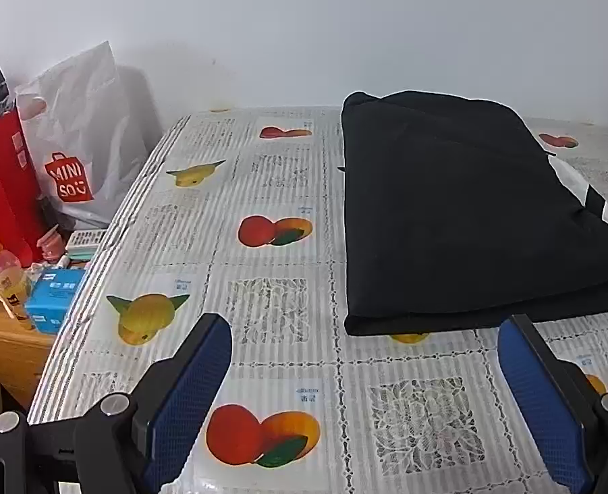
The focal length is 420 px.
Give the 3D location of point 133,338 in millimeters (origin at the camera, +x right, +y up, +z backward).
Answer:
(-157, -85, -351)

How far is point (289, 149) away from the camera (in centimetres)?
58.8

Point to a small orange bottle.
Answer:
[4,271]

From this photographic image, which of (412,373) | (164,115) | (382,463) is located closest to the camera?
(382,463)

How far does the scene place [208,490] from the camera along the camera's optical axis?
9.67 inches

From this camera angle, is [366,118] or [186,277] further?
[366,118]

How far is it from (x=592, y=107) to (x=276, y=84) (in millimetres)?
621

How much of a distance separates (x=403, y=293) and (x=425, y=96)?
436 mm

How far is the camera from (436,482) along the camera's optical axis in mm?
240

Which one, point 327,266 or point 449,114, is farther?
point 449,114

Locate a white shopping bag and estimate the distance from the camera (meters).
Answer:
[81, 140], 0.608 meters

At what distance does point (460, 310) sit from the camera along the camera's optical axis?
0.326 metres

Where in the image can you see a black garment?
(473, 214)

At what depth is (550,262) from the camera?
0.310 meters

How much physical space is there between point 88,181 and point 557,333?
2.364ft

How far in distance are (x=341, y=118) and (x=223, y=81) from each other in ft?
0.750

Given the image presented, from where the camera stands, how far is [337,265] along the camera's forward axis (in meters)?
0.404

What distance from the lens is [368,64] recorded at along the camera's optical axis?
0.635 m

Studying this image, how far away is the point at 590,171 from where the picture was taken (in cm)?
52.6

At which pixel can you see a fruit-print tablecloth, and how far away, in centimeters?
(304, 389), 30.5 centimeters

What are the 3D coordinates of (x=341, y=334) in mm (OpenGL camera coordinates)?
(30, -74, -344)

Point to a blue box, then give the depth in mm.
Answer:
(54, 295), 536 mm
